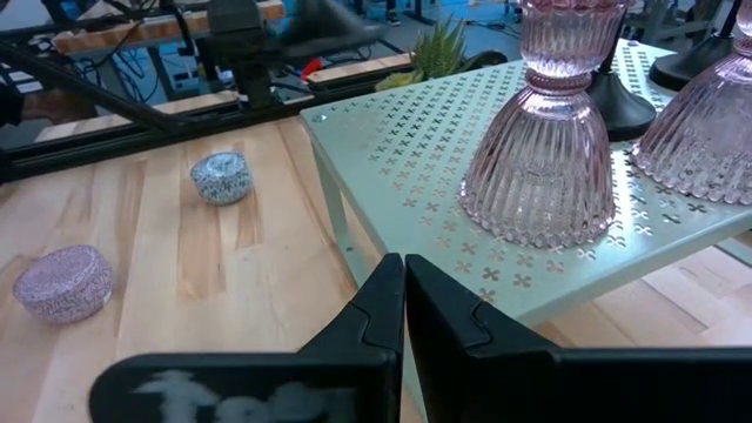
(1) Give me the width of the stubby blue patterned holder @ x=220, y=174, please. Use mm. Use a full sentence.
Solution: The real width of the stubby blue patterned holder @ x=220, y=174 is roughly 57 mm.
(2) I'm wondering how far the stubby blue patterned holder @ x=220, y=174 is from the black candle stick holder @ x=675, y=68. Use mm. Use a full sentence.
Solution: A straight line from the black candle stick holder @ x=675, y=68 to the stubby blue patterned holder @ x=220, y=174 would be 424 mm long.
(3) I'm trying to figure out if the stubby blue patterned holder @ x=220, y=174 or the stubby round holder @ x=64, y=287 is closer to the camera. Which? Use a full sentence.
Solution: Checking the stubby blue patterned holder @ x=220, y=174 against the stubby round holder @ x=64, y=287, the one with less depth is the stubby round holder.
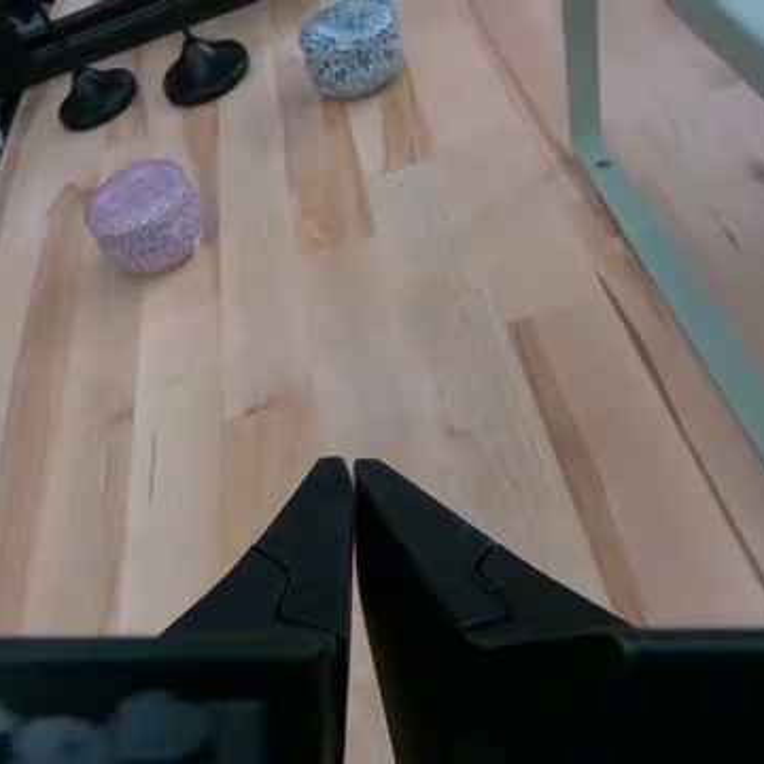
(4) Give me the width of the lavender holder @ x=143, y=211, please. Use mm. Use a full sentence.
Solution: The real width of the lavender holder @ x=143, y=211 is roughly 60 mm.
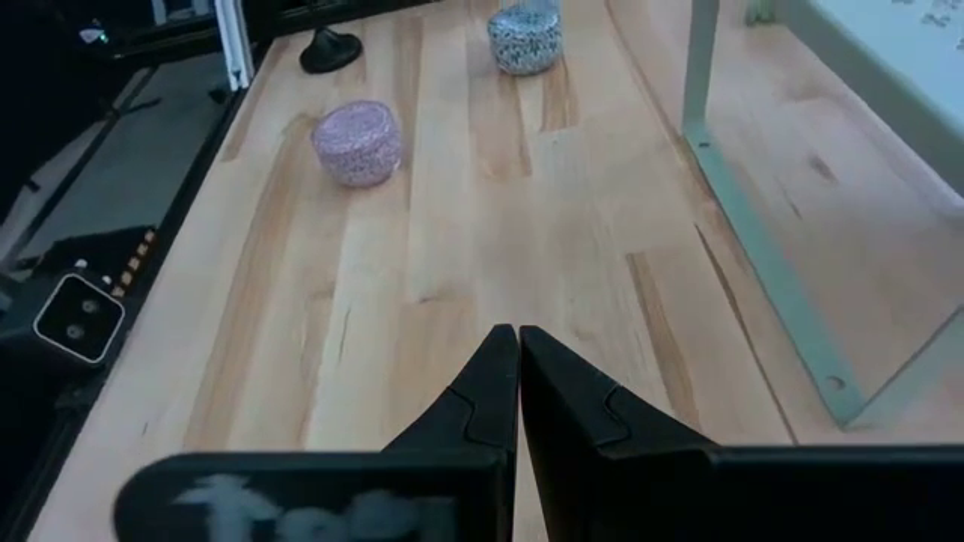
(5) Give me the width of the stubby round holder @ x=356, y=137, please. Use mm. Use a full sentence.
Solution: The real width of the stubby round holder @ x=356, y=137 is roughly 59 mm.
